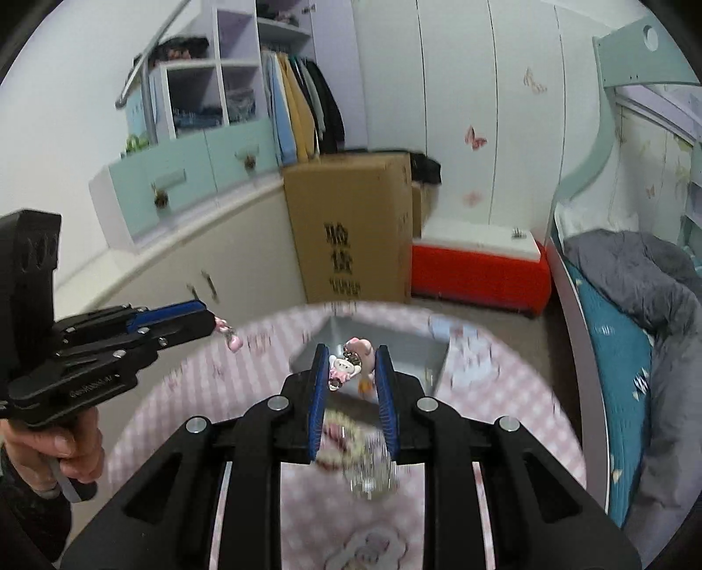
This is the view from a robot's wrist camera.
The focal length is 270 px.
(1) Estimate the true distance between the surface at (275, 404) and the surface at (521, 304).
Solution: 1.484 m
(2) Which is closest to the camera between the surface at (507, 367) and the surface at (306, 203)?
Solution: the surface at (507, 367)
(3) The surface at (338, 122) to the surface at (507, 367), how far?
Solution: 1.407 m
